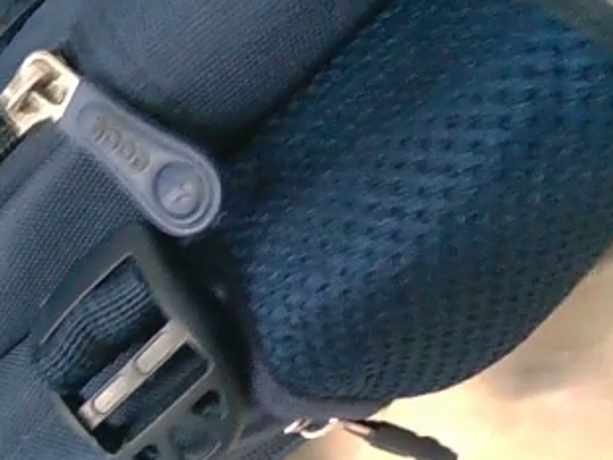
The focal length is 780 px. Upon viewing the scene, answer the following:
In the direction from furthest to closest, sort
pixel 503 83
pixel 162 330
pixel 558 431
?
1. pixel 558 431
2. pixel 162 330
3. pixel 503 83

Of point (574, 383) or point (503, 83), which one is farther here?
point (574, 383)

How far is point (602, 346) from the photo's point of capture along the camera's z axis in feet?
0.619

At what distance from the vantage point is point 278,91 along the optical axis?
0.127 m

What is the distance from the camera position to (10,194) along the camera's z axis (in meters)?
0.139

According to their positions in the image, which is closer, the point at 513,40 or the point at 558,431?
the point at 513,40

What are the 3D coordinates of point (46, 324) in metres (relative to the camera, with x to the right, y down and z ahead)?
(-0.045, 0.017, 0.135)

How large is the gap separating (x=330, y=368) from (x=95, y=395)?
0.141 ft

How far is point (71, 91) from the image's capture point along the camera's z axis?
0.127m

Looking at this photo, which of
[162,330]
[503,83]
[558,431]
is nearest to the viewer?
[503,83]

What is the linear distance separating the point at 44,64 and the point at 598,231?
0.091m

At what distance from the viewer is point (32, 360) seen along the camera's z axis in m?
0.133

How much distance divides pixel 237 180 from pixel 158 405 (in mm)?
40

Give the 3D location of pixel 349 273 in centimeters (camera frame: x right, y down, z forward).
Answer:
(0.6, 0.7, 11.4)

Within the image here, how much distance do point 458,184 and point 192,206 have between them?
0.042 metres

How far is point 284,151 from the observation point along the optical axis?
127 millimetres

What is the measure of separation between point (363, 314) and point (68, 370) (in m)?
0.053

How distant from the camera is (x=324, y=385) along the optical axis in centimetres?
12.1

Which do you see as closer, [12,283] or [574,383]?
[12,283]

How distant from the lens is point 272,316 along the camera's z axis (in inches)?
4.74

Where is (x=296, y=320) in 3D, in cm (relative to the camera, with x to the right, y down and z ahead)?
(-0.1, 1.4, 11.8)

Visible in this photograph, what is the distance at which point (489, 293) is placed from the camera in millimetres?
113
